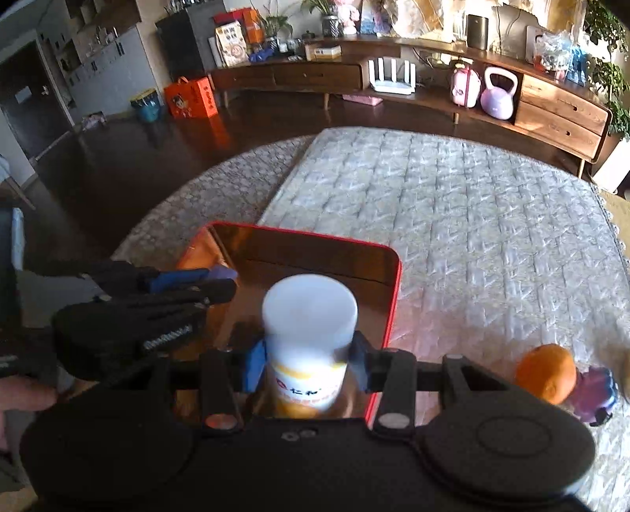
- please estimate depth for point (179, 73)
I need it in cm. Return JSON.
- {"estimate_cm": 177.2}
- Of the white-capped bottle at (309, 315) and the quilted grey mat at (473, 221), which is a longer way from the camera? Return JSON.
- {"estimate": "quilted grey mat"}
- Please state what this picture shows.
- A black gripper holds a white-capped container over a red-rimmed tray on a table with a patterned grey covering, in a furnished room.
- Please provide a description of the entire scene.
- In the foreground, black gripper jaws are positioned around a container with a white lid, above a red-rimmed tray, and a second black device is visible at the left. An orange fruit-like object and a small purple item rest on the grey patterned covering to the right. Behind the table, a long wooden cabinet with drawers holds a white router, a kettlebell and various other household items, with plants nearby and a dark floor beneath.
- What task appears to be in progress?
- Picking up or placing a container
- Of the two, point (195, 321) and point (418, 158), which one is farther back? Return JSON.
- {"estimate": "point (418, 158)"}
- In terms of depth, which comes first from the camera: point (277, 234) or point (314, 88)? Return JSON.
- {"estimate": "point (277, 234)"}
